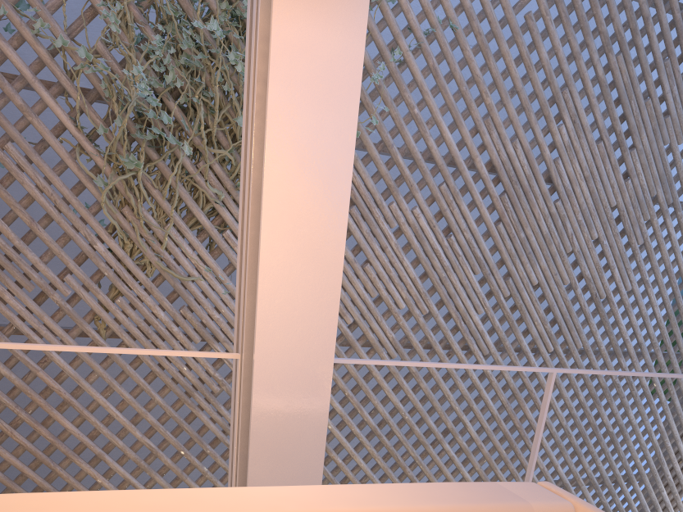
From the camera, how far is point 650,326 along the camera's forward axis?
3937mm

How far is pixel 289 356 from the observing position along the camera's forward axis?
1229 mm

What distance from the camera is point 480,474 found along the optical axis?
349cm

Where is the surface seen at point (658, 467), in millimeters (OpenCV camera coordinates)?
(2052, 1269, 4232)

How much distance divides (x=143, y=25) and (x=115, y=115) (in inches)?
11.0

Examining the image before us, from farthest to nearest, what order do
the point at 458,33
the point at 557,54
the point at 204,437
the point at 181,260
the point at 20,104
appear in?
1. the point at 204,437
2. the point at 557,54
3. the point at 458,33
4. the point at 181,260
5. the point at 20,104

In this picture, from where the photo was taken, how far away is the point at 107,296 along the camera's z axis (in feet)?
8.75

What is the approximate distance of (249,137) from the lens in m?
1.30

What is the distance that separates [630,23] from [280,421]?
3.03 metres

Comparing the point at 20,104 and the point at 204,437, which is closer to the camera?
the point at 20,104

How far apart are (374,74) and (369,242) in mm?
581

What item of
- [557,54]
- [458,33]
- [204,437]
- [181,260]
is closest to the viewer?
[181,260]

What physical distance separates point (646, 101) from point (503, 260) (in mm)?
995

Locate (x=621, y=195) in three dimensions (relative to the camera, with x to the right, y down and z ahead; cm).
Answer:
(138, -26, 374)

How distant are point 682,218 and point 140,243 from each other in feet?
9.26

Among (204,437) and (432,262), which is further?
(204,437)

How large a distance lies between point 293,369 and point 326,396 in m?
0.08

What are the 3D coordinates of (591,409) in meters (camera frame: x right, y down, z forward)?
(1.44, 0.82, 3.90)

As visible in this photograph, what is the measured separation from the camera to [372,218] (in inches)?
122

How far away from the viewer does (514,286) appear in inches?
137

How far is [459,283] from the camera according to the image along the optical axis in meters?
3.33

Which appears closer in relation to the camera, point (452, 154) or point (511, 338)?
point (452, 154)

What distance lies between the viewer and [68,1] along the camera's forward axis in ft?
12.9
